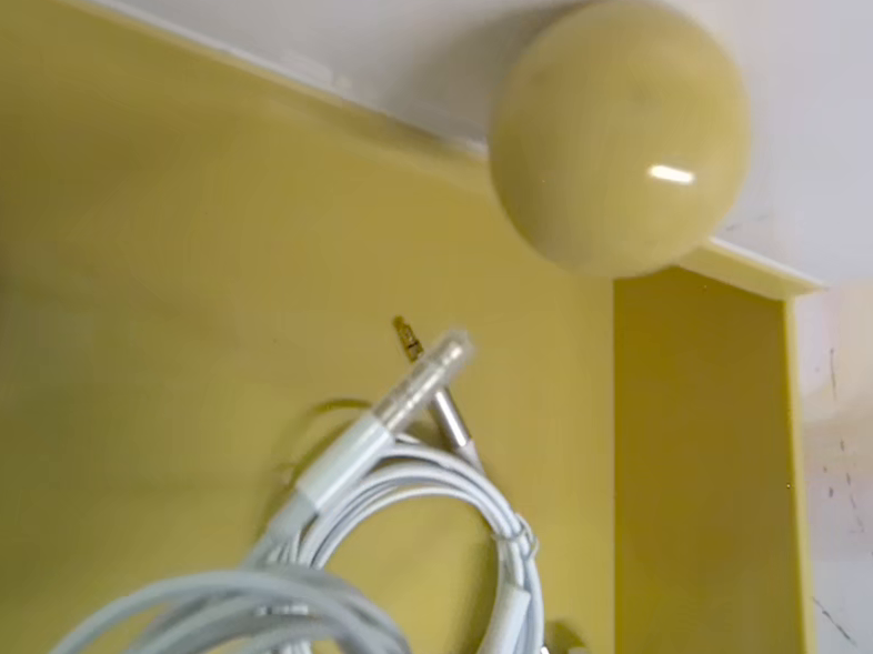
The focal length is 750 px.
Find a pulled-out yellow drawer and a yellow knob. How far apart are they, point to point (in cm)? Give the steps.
Pulled-out yellow drawer: at (24, 268), depth ≈ 14.4 cm
Yellow knob: at (616, 133), depth ≈ 7.4 cm
Offset across the image ≈ 9.4 cm
Depth offset = 14.4 − 7.4 = 7.0 cm
Straight-line distance = √(offset across the image² + depth offset²) = √(9.4² + 7.0²) = 11.7 cm
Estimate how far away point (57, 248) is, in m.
0.148
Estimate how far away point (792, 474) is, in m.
0.162
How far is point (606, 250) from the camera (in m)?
0.081
